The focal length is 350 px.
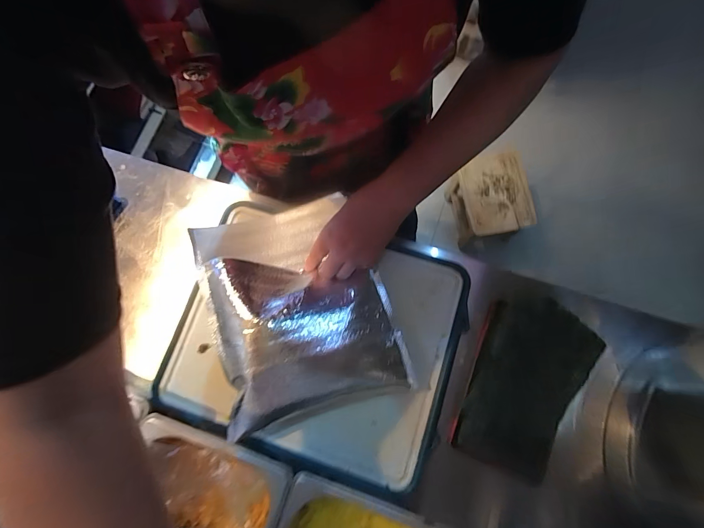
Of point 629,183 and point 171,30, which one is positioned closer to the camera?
point 171,30

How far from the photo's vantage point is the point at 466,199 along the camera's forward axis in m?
1.153

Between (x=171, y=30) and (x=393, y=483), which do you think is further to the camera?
(x=393, y=483)

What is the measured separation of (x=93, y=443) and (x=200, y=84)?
23.6cm

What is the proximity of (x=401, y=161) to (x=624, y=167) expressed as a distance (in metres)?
1.421

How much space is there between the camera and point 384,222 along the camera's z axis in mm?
397

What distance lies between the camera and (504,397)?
1.453 feet

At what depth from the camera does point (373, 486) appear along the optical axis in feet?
1.404

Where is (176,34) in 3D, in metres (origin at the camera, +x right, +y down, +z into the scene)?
(-0.093, -0.122, 0.185)

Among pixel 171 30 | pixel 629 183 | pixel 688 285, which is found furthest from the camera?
pixel 629 183

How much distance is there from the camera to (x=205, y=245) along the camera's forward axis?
1.621 ft

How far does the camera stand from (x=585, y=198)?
4.684 ft

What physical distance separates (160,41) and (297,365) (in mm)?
352

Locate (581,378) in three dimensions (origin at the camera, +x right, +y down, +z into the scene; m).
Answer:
(0.284, 0.143, 0.432)

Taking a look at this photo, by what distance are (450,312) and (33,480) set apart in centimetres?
41.8

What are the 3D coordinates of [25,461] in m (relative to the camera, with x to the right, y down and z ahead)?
(-0.184, 0.112, 0.196)

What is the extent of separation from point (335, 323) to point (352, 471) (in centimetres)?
18.8

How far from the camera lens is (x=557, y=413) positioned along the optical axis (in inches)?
17.02

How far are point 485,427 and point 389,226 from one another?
0.278 meters

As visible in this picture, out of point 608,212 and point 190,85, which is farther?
point 608,212

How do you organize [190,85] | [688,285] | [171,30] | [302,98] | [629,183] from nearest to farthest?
[171,30] → [190,85] → [302,98] → [688,285] → [629,183]

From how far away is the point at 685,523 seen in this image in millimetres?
381

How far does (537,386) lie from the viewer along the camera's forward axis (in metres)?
0.446
